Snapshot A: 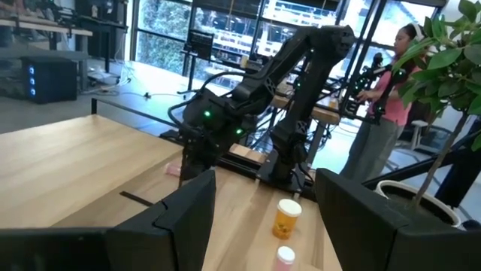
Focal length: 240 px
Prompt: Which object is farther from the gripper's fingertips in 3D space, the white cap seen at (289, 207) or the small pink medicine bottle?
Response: The white cap

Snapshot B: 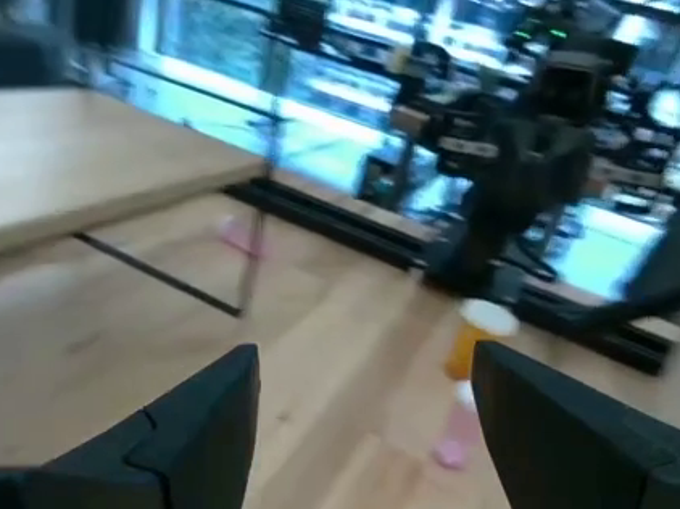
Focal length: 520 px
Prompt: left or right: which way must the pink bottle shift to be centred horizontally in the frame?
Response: Left

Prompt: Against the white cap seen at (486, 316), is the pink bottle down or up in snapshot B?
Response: Down

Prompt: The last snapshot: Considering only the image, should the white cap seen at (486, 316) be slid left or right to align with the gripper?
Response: Left

